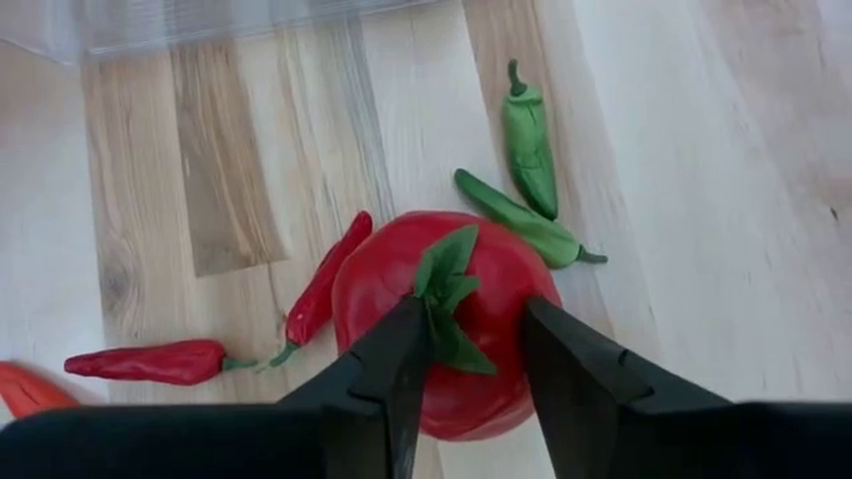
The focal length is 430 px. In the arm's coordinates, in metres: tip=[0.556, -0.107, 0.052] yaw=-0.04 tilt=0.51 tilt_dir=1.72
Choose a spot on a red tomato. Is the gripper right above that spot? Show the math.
Red tomato: at (477, 405)
Going straight down, the gripper lands at: (472, 315)
Gap right in the image ≈ 0.001 m
Gap up in the image ≈ -0.021 m
Image right, in the arm's axes = (cos(yaw), sin(yaw)) = (cos(-0.04), sin(-0.04)) = (0.999, -0.040)
Image up, in the arm's axes = (-sin(yaw), cos(yaw)) = (0.040, 0.999)
Move = gap right × image right + gap up × image up = 0.001 × (0.999, -0.040) + (-0.021) × (0.040, 0.999) = (0.000, -0.021) m
New position = tip + move = (0.556, -0.107) + (0.000, -0.021) = (0.556, -0.128) m
Distance to move = √(0.000² + (-0.021)²) = 0.021 m
Lined up (within 0.02 m)? 0.021 ≥ 0.02, so no
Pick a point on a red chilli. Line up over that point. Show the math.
Red chilli: at (309, 317)
Going straight down, the gripper lands at: (472, 315)
Gap right in the image ≈ -0.059 m
Gap up in the image ≈ -0.002 m
Image right, in the arm's axes = (cos(yaw), sin(yaw)) = (cos(-0.04), sin(-0.04)) = (0.999, -0.040)
Image up, in the arm's axes = (-sin(yaw), cos(yaw)) = (0.040, 0.999)
Move = gap right × image right + gap up × image up = -0.059 × (0.999, -0.040) + (-0.002) × (0.040, 0.999) = (-0.059, 0.000) m
New position = tip + move = (0.556, -0.107) + (-0.059, 0.000) = (0.497, -0.107) m
Distance to move = √((-0.059)² + 0.000²) = 0.059 m
Lined up to begin with (within 0.02 m)? 0.059 ≥ 0.02, so no
